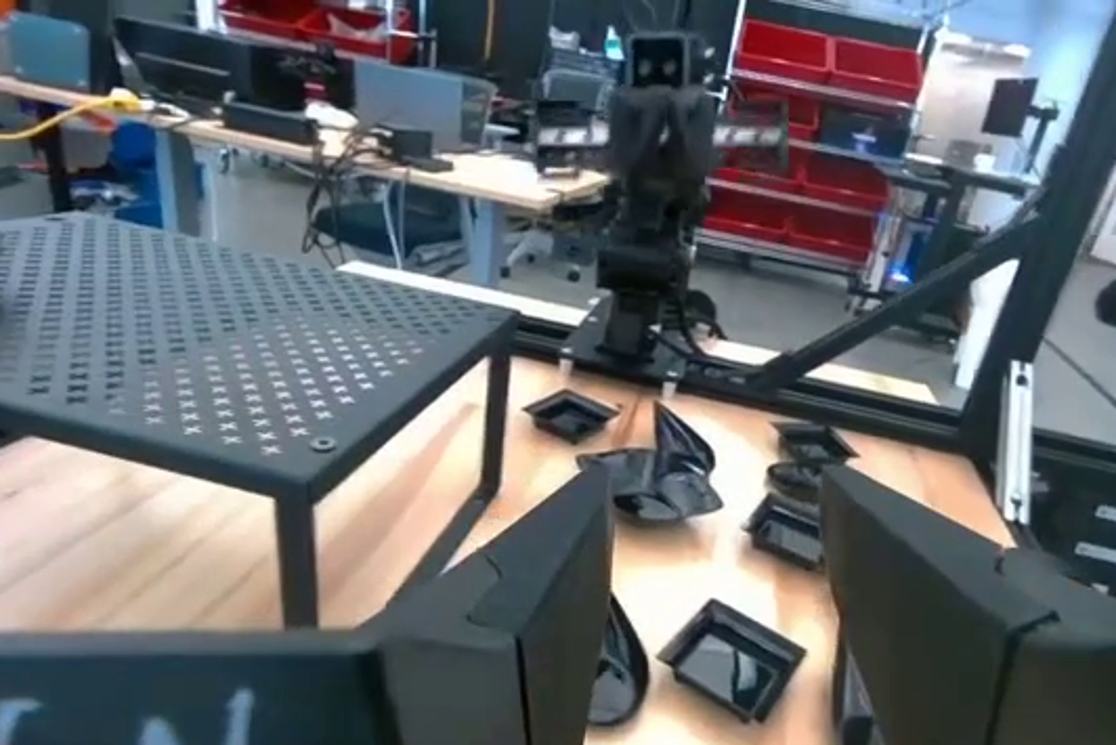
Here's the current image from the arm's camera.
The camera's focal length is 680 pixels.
- Can you estimate how wide the glossy black mini plate at pixel (x=731, y=657) actually is (centimeters)? No need to be exact.
- approx. 6 centimetres
- Where along the depth axis is the glossy black mini plate at pixel (x=731, y=657), counting from the camera (centimeters)? No need to be exact.
- approx. 37 centimetres
